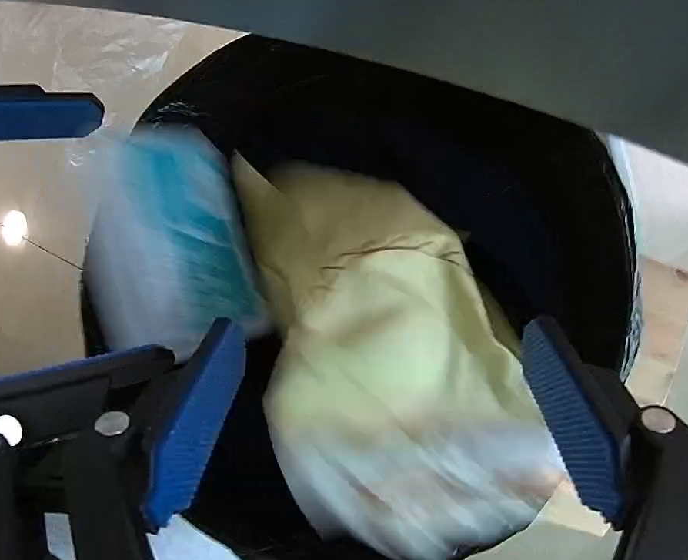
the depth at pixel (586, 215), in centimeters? 15.3 cm
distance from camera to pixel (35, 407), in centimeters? 7.8 cm
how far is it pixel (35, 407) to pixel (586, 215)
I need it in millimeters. 174 mm
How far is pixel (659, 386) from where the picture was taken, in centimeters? 33.0 cm
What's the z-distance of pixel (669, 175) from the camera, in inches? 29.6 in
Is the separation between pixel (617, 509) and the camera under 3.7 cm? No
